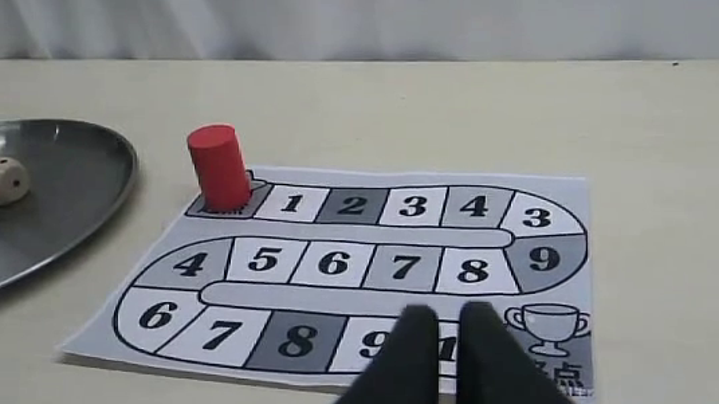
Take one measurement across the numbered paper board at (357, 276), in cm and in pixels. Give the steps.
True size: about 29.5 cm
Edge pixels: (141, 261), (590, 293)
Apparent size = sqrt((590 - 141)^2 + (293 - 261)^2) = 450 px
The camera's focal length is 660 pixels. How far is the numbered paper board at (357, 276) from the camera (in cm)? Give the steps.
Distance from the camera = focal length * true size / apparent size = 660 * 29.5 / 450 = 43.3 cm
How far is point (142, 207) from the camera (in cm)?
50.3
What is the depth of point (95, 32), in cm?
75.8
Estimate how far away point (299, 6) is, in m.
0.705
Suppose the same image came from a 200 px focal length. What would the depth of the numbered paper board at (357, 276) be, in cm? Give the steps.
Distance from the camera = focal length * true size / apparent size = 200 * 29.5 / 450 = 13.1 cm
